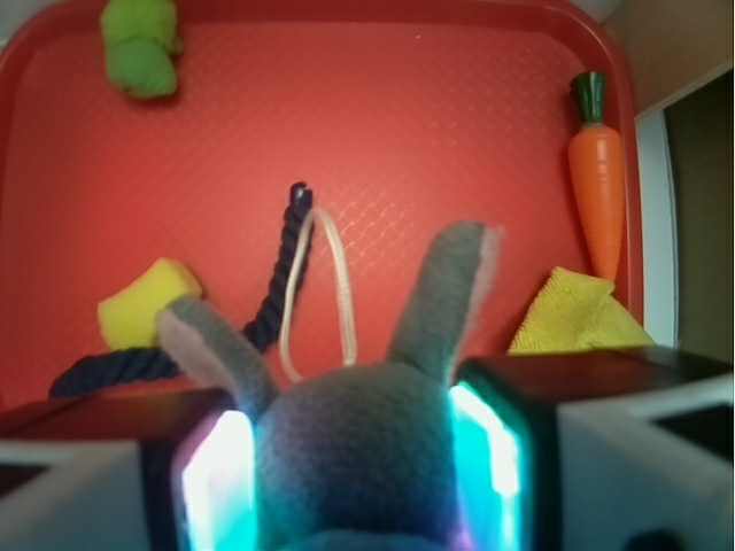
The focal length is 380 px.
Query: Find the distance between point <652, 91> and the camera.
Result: 19.0 centimeters
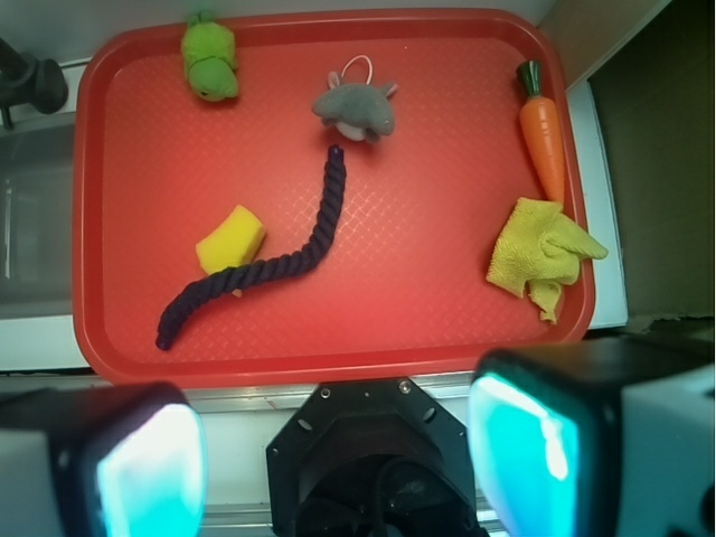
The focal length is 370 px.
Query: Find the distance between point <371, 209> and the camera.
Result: 30.3 centimeters
